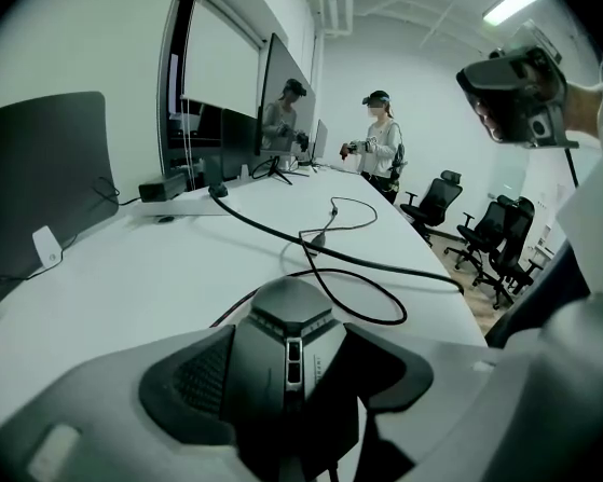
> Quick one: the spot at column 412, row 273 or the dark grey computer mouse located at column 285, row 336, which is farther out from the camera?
the spot at column 412, row 273
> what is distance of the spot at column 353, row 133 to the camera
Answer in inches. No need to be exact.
82 in
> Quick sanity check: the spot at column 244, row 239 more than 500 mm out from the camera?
no
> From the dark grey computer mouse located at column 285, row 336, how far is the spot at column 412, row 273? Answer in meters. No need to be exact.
0.16 m
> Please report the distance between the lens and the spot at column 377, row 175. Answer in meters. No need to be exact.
1.27 m
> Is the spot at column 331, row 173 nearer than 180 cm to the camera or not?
yes
